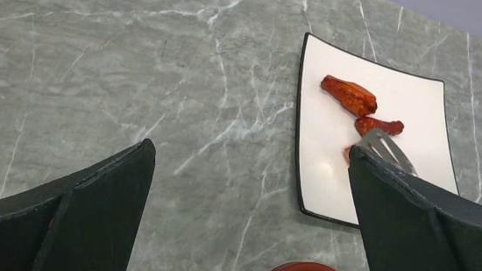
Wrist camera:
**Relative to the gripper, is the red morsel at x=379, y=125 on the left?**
No.

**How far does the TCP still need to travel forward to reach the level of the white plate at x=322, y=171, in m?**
About 0.092 m.

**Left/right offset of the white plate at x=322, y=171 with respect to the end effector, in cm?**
Right 6.4 cm.

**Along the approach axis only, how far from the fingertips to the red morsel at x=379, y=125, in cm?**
About 15.3 cm.

